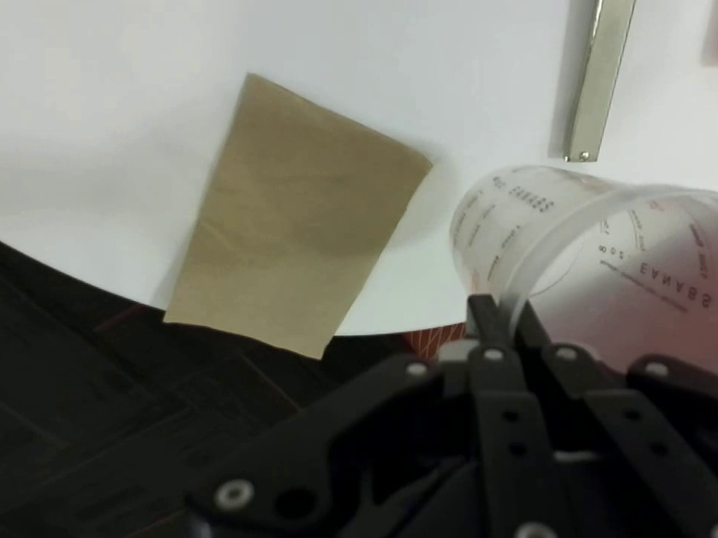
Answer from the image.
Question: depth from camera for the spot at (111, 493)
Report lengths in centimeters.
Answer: About 168.9 centimeters from the camera.

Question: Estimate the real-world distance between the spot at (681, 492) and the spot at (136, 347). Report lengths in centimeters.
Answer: Looks like 141.9 centimeters.

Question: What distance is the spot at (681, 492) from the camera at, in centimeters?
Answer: Around 7.4 centimeters.

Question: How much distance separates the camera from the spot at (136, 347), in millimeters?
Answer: 1360 millimeters from the camera.

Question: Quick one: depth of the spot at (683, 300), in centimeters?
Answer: About 18.6 centimeters from the camera.

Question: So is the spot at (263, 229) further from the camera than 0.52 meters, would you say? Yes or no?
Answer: no

